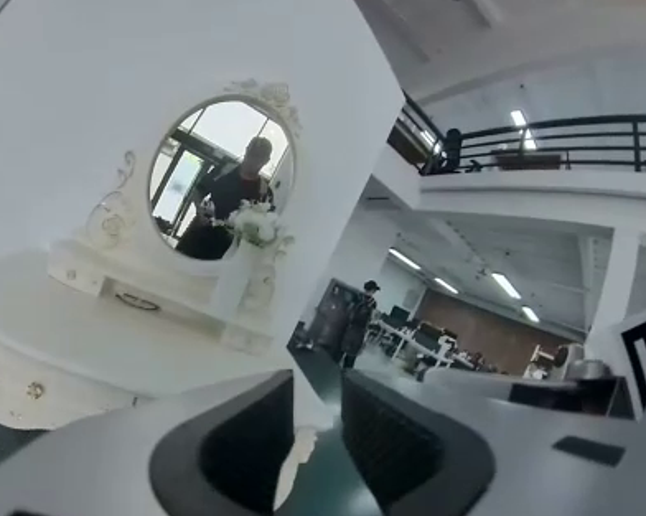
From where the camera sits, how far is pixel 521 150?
2.246 m

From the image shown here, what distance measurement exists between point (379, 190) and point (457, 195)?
93.5 cm

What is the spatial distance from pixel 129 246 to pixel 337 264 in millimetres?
3417

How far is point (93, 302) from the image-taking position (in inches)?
19.95

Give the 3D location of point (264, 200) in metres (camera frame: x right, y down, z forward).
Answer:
(-0.199, -0.197, 0.822)

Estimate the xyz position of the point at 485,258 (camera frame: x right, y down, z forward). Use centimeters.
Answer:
(272.1, 1.0, 378.6)

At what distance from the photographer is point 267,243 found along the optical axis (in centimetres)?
69.5

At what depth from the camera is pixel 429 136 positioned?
318.6 centimetres

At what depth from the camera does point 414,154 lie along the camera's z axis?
10.114 feet

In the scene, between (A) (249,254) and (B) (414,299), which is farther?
(B) (414,299)

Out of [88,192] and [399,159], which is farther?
[399,159]

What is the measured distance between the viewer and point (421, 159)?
10.268 ft

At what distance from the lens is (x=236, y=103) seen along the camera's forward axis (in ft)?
2.324

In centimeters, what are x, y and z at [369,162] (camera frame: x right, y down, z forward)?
(20.1, -40.7, 101.3)

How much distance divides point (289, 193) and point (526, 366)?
5826 millimetres

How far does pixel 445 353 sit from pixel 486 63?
16.784 feet

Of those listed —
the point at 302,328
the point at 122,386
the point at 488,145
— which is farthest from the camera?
the point at 302,328

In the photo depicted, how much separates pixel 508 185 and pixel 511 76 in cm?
218.6

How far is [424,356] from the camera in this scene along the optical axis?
4.965 m

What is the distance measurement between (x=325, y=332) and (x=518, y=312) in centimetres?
407.8

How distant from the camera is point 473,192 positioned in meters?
2.353

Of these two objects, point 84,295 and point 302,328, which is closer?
point 84,295

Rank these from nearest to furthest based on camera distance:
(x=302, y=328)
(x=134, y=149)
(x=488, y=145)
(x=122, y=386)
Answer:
(x=122, y=386)
(x=134, y=149)
(x=488, y=145)
(x=302, y=328)
